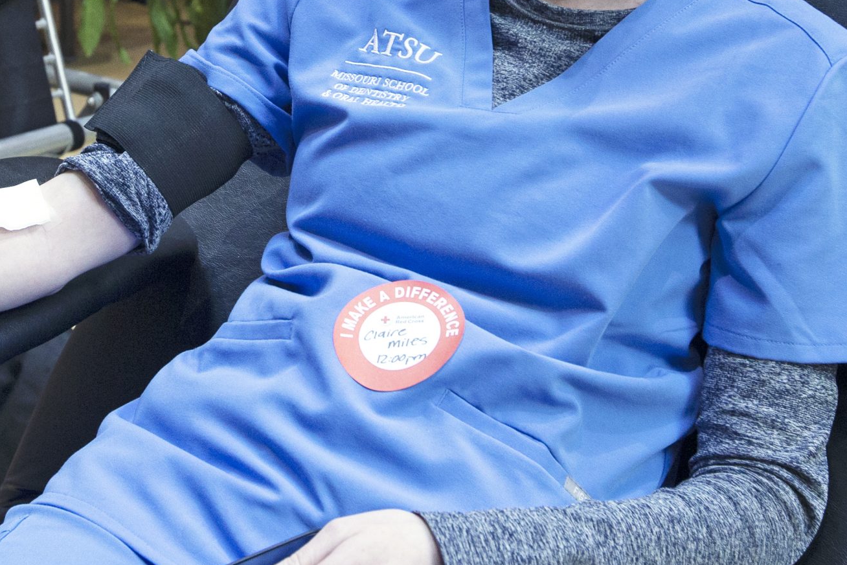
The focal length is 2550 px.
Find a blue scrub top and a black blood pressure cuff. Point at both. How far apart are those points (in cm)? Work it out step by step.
Blue scrub top: at (522, 244), depth: about 153.5 cm
Black blood pressure cuff: at (174, 129), depth: about 167.5 cm
Offset across the image: about 22.7 cm
Depth offset = 167.5 - 153.5 = 14.0 cm
Total distance = sqrt(offset across the image^2 + depth offset^2) = sqrt(22.7^2 + 14.0^2) = 26.7 cm
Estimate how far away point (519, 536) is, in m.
1.426
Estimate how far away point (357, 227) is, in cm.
160.5
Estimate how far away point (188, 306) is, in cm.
181.0
